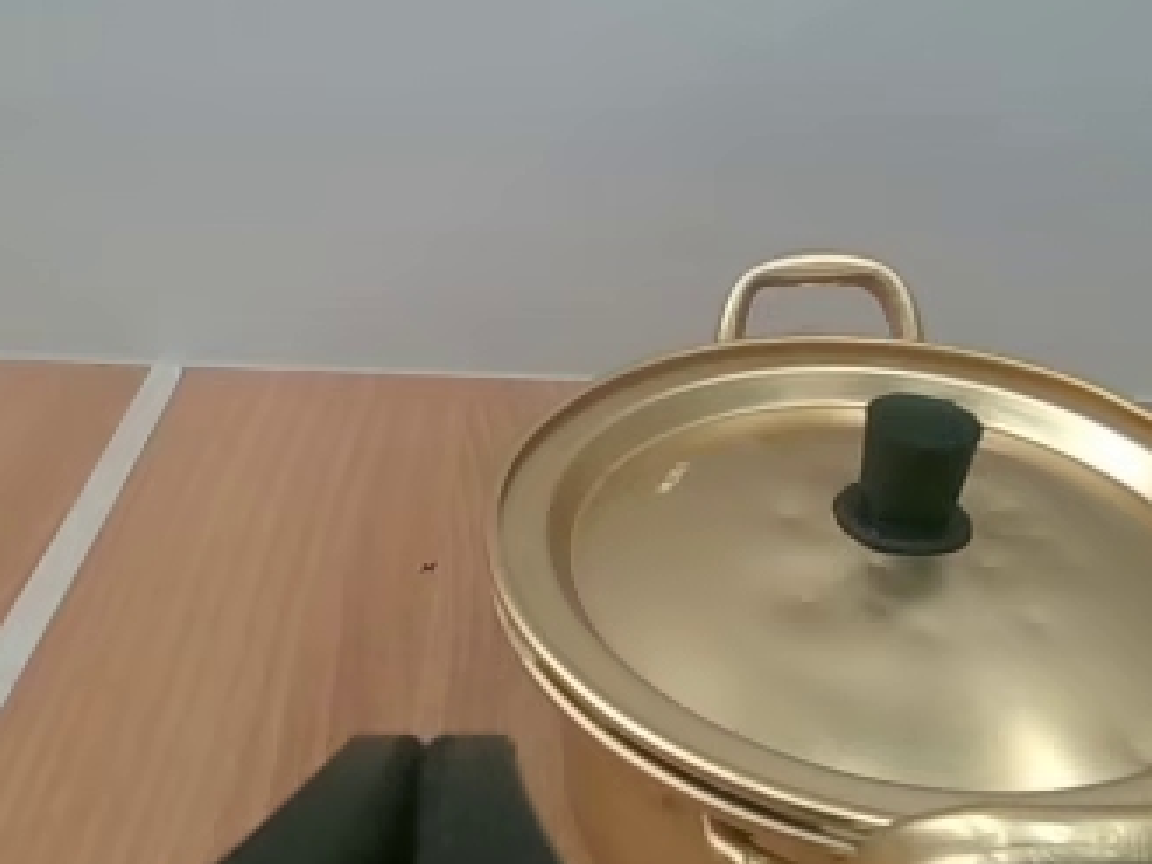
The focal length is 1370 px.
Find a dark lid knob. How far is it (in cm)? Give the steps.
Pixel: (919, 438)
Endpoints: (900, 550), (916, 397)
Size in pixels = √((916 - 900)² + (550 - 397)²) = 154 px
Actual size ≈ 3.0 cm
Distance = focal length · actual size / size in pixels = 1370 · 3.0 / 154 = 26.7 cm
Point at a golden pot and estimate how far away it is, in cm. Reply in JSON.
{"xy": [926, 648], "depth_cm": 24.6}
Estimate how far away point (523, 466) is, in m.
0.298
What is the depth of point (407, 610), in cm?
37.1
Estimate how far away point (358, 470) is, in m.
0.432
